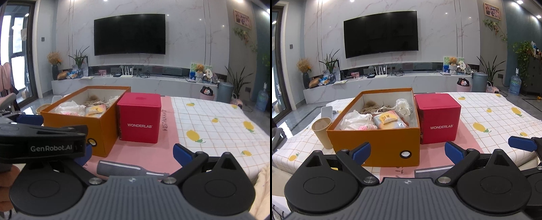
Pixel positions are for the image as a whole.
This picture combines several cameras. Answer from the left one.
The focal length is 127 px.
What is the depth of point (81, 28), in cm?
184.9
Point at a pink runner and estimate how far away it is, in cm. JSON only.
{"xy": [143, 156], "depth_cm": 27.5}
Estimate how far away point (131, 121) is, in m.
0.317
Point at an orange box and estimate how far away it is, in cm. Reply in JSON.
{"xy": [103, 128], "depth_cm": 26.0}
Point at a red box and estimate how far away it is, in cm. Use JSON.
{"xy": [141, 122], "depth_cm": 31.2}
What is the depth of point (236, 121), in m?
0.396
